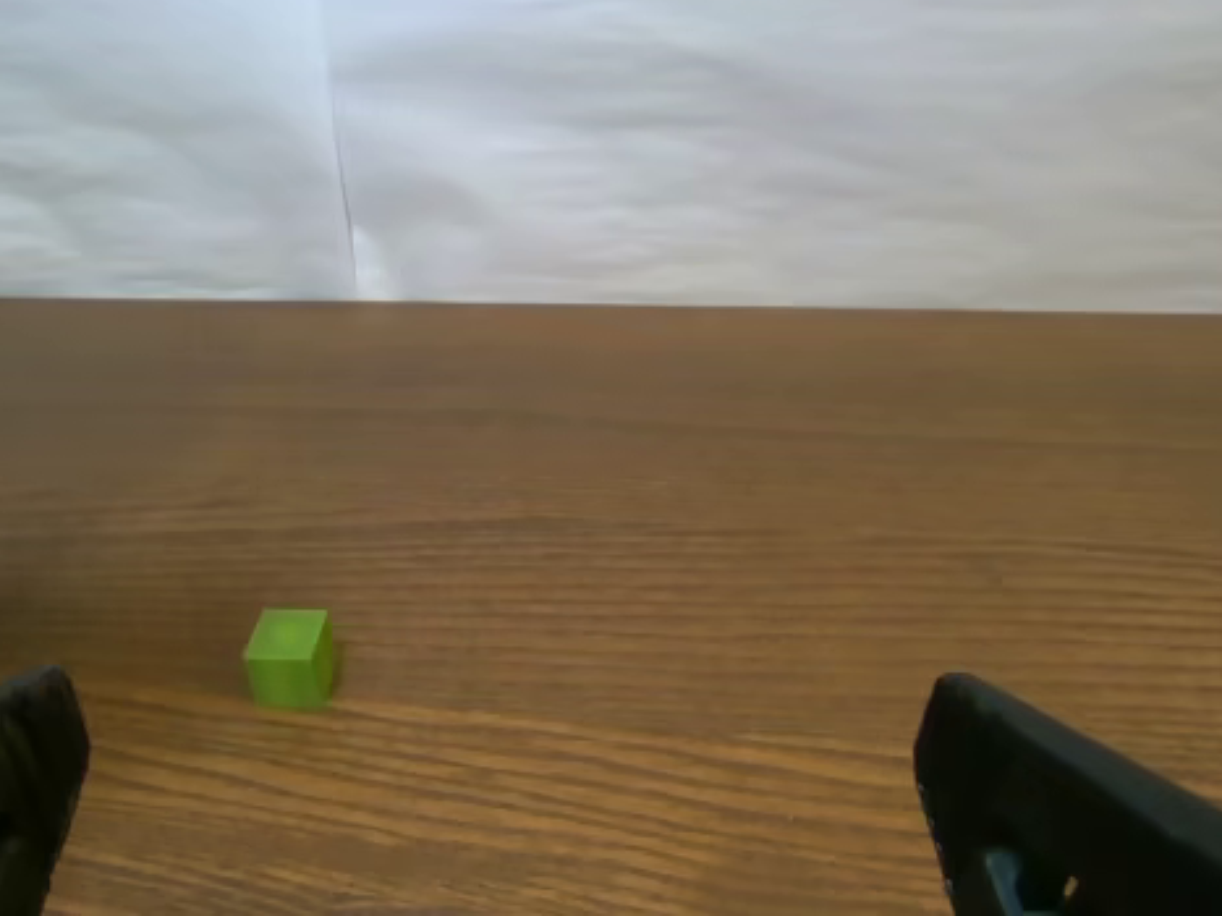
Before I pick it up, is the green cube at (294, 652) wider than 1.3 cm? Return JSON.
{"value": true}
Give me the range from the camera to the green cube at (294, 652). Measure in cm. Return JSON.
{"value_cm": 32.2}
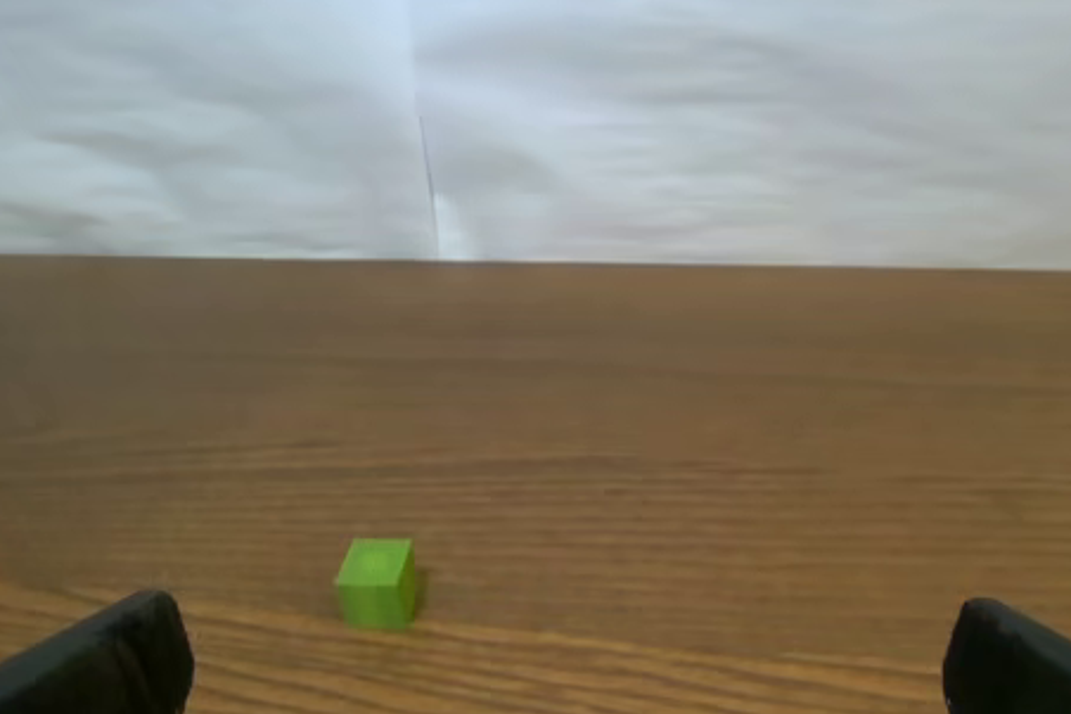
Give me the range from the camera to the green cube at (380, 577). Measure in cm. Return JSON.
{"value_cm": 32.3}
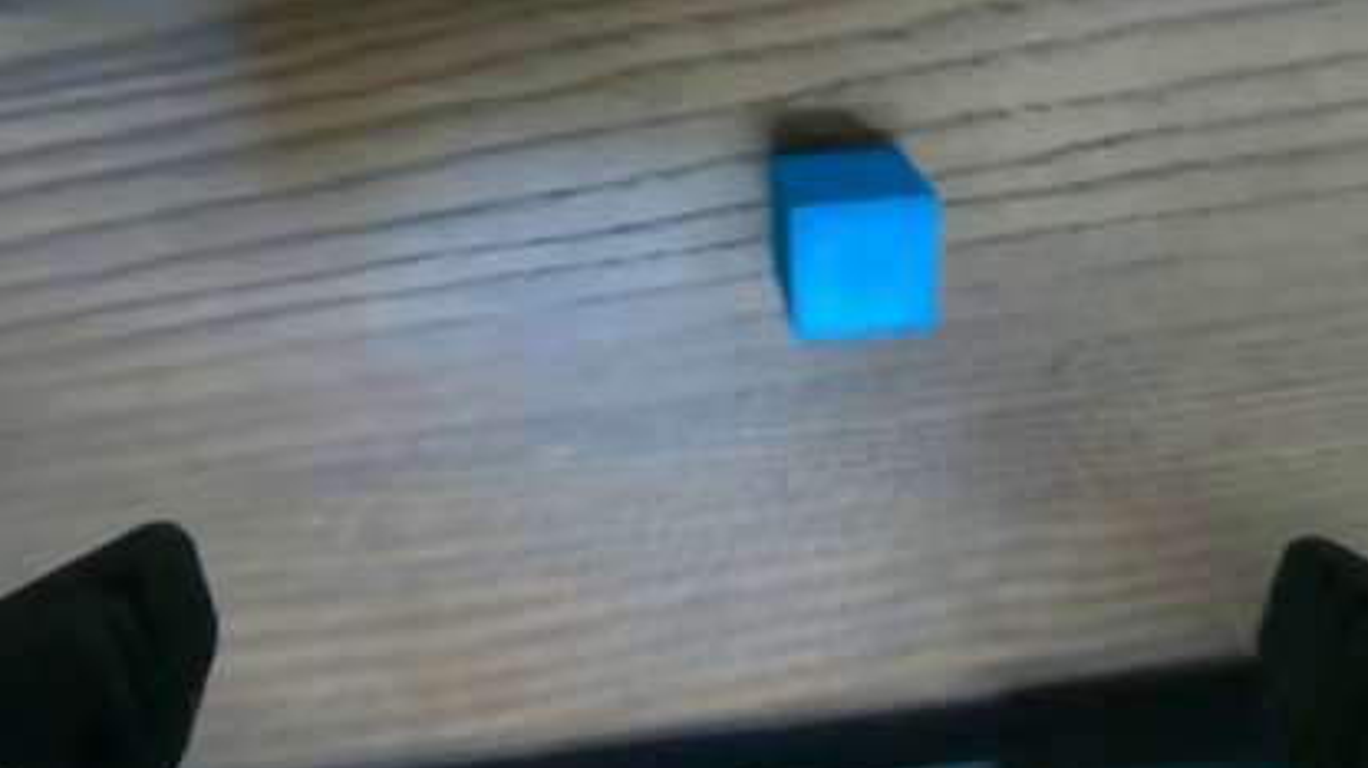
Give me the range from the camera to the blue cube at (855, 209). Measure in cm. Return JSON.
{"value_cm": 18.6}
